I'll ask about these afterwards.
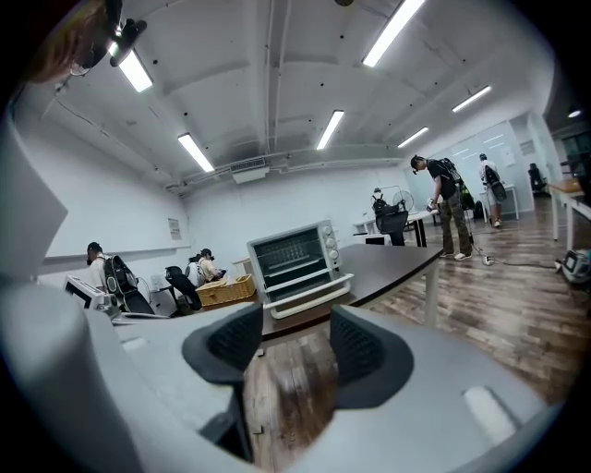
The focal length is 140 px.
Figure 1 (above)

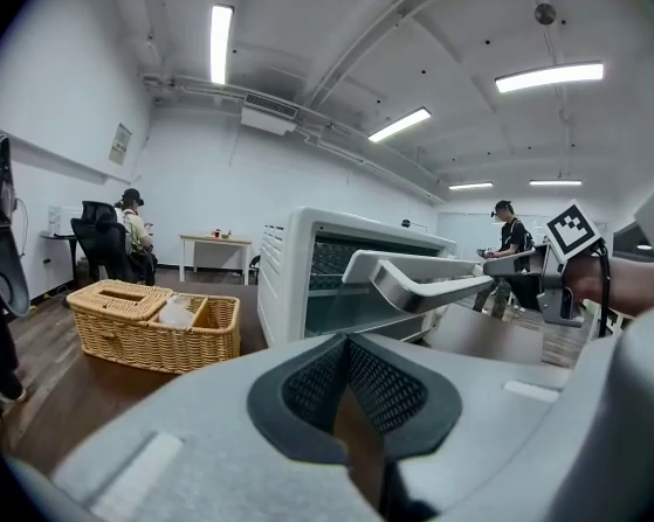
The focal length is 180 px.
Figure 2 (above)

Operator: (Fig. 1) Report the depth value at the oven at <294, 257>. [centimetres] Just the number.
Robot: 88
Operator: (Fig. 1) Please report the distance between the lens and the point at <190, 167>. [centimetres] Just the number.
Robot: 281
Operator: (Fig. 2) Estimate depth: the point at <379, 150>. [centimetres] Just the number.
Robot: 380
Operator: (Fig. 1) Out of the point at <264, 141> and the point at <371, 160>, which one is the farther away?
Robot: point at <371, 160>
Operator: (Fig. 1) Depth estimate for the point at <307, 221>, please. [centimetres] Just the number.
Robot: 416
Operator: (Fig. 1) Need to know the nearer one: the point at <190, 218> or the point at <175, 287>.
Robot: point at <175, 287>
